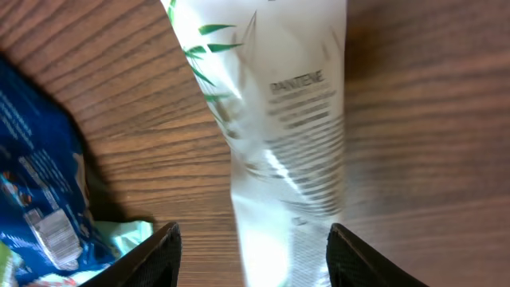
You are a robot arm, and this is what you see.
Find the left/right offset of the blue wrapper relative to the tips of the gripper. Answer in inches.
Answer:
It comes to 4.7 inches left.
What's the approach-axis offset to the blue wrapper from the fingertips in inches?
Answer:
The blue wrapper is 1.6 inches ahead.
